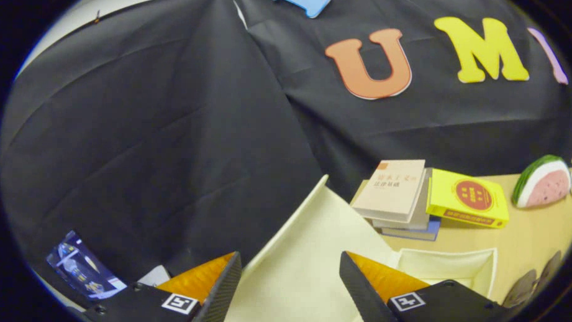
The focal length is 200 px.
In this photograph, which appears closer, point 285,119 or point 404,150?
point 404,150

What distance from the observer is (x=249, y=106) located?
2.910ft

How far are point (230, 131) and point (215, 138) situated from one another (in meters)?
0.077

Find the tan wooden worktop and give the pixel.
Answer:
(538, 237)

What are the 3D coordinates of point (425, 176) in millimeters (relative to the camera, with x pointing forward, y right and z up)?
(504, 427, -51)

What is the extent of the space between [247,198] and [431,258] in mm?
768

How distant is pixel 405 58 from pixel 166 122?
1017 mm

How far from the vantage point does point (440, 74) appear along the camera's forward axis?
525 mm

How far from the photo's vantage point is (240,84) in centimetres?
86.7

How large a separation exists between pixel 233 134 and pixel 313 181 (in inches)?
18.49

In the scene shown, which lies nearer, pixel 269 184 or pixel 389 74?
pixel 389 74

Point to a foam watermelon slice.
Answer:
[541,181]

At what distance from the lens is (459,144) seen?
0.571 metres

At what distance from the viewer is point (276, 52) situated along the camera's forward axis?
0.891 metres

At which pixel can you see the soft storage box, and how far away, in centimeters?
[446, 265], 22.3 centimeters

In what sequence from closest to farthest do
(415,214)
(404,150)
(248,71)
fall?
(415,214) → (404,150) → (248,71)

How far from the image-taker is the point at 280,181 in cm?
93.6

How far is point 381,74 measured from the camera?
693 mm

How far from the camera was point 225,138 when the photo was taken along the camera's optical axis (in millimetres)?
842

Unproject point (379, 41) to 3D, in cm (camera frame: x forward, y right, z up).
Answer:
(62.5, 38.0, 58.0)
